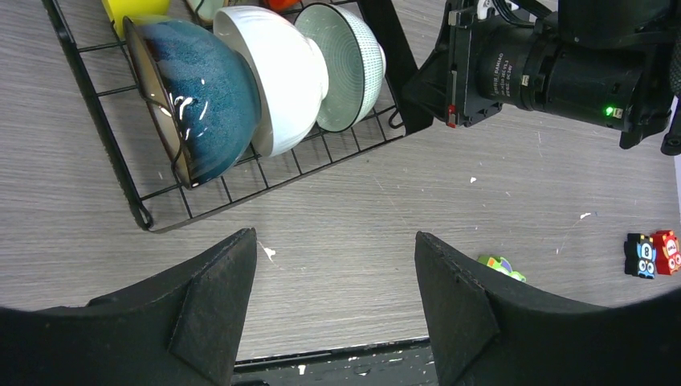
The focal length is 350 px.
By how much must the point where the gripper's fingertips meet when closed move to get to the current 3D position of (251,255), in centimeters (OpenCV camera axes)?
(-3.3, 0.6, -1.1)

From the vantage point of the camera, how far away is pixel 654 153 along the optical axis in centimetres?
63.7

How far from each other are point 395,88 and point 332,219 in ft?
0.53

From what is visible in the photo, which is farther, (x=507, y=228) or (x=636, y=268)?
(x=636, y=268)

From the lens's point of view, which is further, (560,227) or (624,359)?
(560,227)

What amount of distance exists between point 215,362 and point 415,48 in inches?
16.99

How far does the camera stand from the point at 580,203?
539mm

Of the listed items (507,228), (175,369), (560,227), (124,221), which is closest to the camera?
(175,369)

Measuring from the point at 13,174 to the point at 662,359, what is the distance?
373 mm

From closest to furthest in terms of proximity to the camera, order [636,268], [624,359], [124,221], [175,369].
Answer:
[624,359] → [175,369] → [124,221] → [636,268]

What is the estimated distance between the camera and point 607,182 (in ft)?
1.87

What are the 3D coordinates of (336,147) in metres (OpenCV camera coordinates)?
(-0.004, -0.052, 0.380)

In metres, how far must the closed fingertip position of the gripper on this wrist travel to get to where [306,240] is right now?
0.21

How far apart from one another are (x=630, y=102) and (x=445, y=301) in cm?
18.4

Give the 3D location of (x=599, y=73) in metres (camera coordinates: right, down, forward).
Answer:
(0.152, -0.072, 0.202)

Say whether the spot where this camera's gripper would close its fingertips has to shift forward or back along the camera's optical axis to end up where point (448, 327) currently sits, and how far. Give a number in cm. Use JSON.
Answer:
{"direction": "back", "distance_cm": 4.7}

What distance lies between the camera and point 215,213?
1.062ft

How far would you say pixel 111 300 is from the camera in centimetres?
7.2

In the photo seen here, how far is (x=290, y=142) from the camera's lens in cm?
26.8

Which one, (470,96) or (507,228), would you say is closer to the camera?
(470,96)

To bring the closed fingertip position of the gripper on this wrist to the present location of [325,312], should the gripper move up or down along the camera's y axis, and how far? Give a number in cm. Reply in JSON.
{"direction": "down", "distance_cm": 10.3}

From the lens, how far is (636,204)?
23.56 inches

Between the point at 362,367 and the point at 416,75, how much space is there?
30.5 cm

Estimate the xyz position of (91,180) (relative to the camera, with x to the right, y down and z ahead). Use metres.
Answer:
(-0.208, -0.012, 0.288)

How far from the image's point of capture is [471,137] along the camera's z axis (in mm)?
461

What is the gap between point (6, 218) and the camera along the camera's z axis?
26.4 cm

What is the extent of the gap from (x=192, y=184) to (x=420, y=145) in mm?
280
